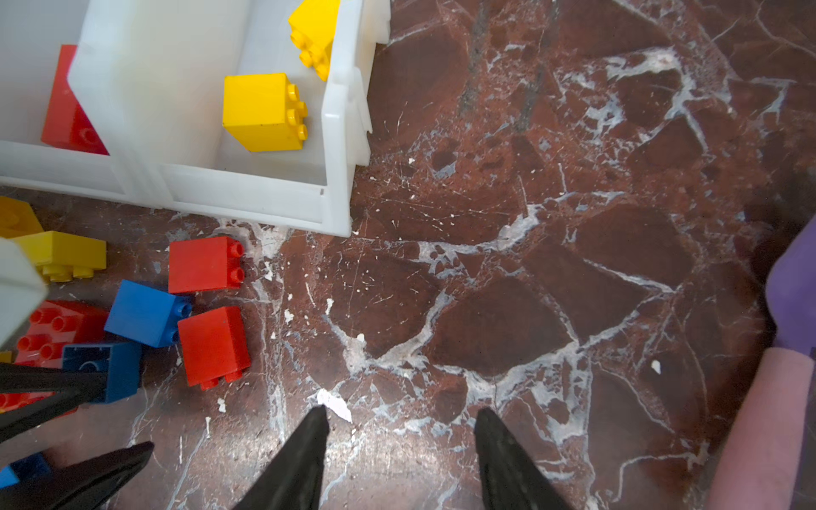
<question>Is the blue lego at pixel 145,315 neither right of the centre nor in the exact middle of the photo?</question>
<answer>Yes.</answer>
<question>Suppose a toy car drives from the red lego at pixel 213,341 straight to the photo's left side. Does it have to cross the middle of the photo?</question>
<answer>No.</answer>
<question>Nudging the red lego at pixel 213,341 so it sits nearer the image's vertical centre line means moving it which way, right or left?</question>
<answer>Right.</answer>
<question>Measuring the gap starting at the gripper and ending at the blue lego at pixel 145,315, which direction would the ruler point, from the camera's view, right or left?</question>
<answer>Left.</answer>
